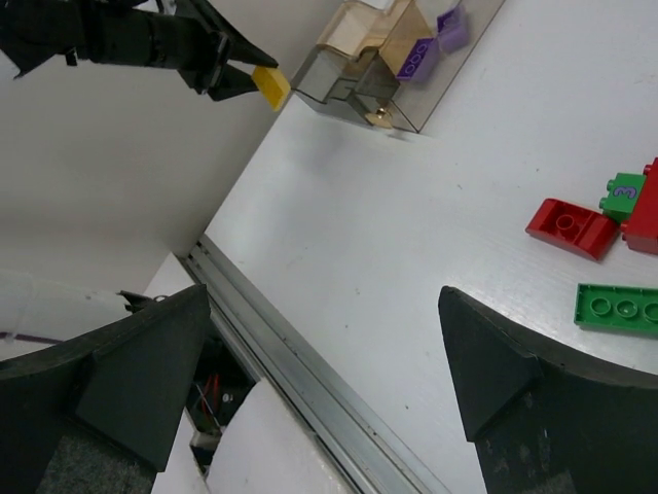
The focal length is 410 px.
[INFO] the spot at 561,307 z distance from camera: 12.6 inches
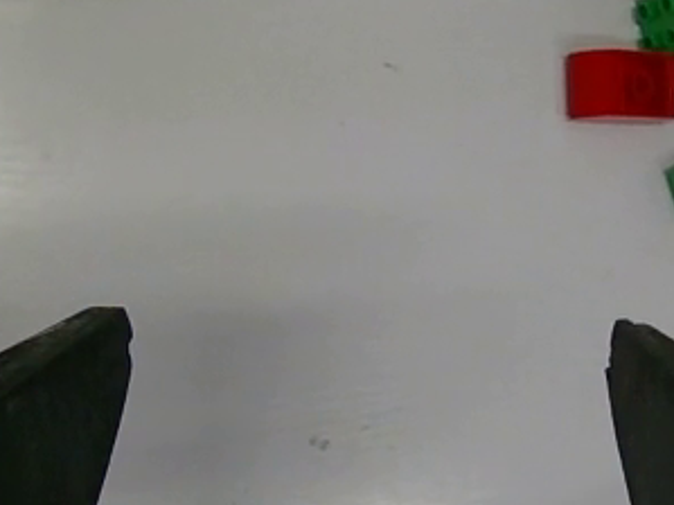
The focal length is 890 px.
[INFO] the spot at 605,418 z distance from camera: 16.9 inches
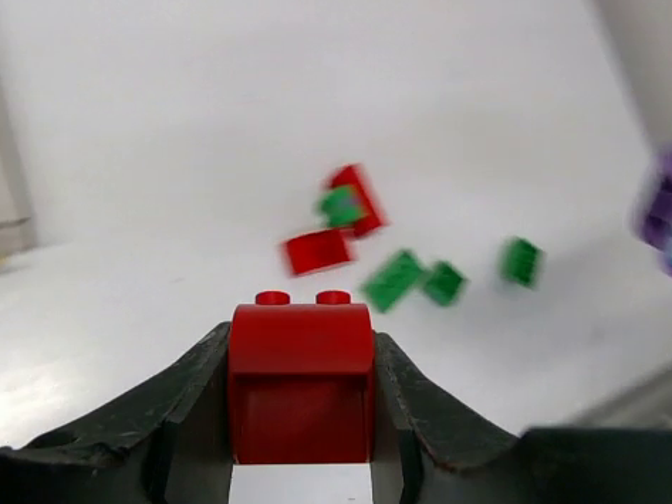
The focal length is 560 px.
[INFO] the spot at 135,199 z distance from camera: 17.4 inches
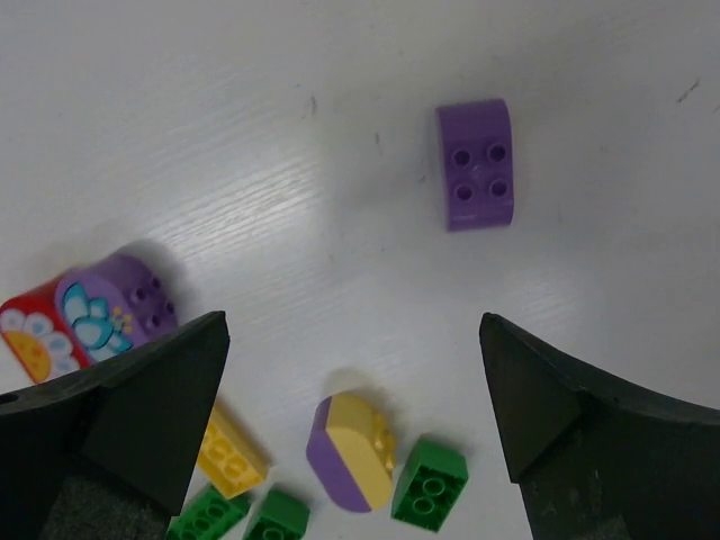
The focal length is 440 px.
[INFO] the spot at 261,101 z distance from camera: 8.6 inches
